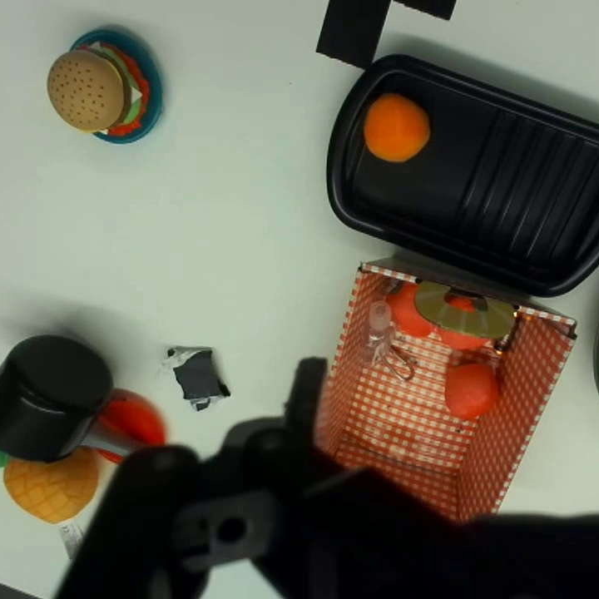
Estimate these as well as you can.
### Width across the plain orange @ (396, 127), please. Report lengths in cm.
Maybe 5.6 cm.

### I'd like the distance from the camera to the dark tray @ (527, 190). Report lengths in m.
Estimated at 0.535 m.

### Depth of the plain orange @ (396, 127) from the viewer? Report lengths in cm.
The camera is 50.0 cm from the plain orange @ (396, 127).

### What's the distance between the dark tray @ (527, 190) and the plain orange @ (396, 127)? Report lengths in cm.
It comes to 13.0 cm.

